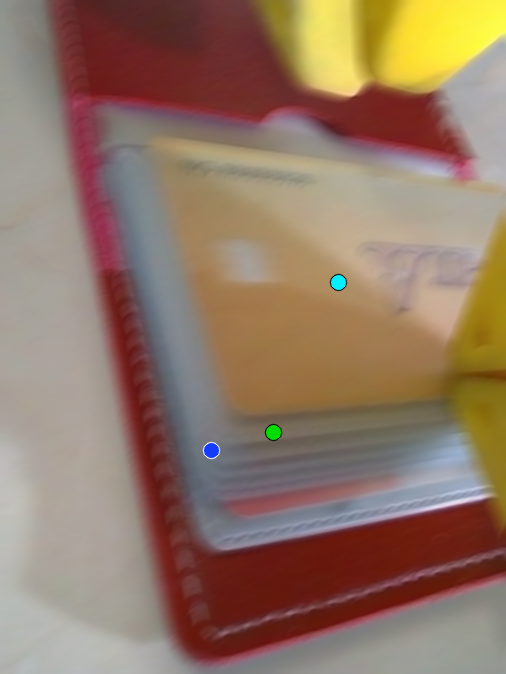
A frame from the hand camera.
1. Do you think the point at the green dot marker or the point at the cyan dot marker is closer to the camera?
The point at the green dot marker
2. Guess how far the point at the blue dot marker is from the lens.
7.0 centimetres
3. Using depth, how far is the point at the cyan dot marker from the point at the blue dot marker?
3.7 centimetres
